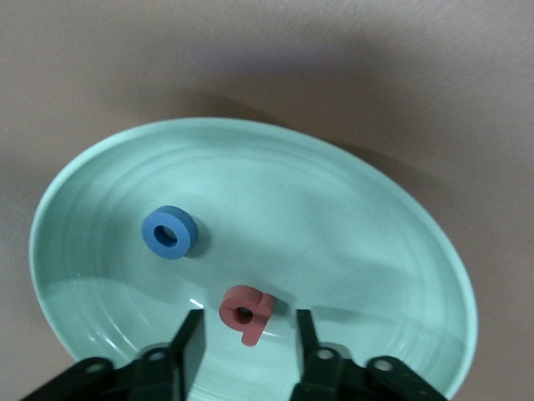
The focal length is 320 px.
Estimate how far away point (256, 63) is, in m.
0.116
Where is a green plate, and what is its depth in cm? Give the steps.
Location: (400, 251)
Edges: (30, 259), (460, 259)
Size in pixels = 460 - 30 = 430 px
Actual size ≈ 17.5 cm
Distance = focal length * actual size / size in pixels = 320 * 17.5 / 430 = 13.0 cm
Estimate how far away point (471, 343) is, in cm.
12.5
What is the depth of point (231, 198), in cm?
13.8
